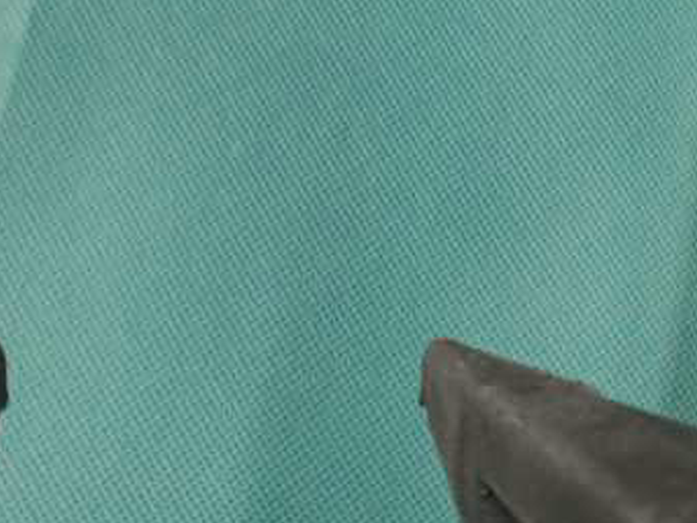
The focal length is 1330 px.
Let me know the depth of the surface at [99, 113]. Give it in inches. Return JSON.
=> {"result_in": 9.7}
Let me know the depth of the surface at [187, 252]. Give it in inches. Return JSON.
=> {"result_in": 9.6}
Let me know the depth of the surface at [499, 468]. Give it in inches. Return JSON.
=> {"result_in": 5.1}
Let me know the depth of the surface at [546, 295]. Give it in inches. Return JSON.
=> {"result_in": 10.1}
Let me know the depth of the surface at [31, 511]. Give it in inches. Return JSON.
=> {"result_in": 8.9}
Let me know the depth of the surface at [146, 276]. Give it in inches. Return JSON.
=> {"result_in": 9.5}
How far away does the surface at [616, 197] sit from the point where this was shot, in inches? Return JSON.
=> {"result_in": 10.4}
